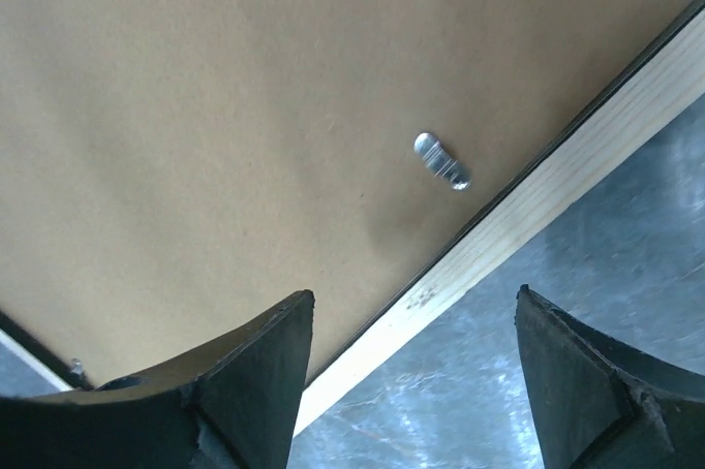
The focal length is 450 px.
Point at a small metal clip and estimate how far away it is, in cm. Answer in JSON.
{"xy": [443, 164], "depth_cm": 15.3}
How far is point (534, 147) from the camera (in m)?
0.143
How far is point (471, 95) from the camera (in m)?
0.141
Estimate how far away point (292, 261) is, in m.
0.195
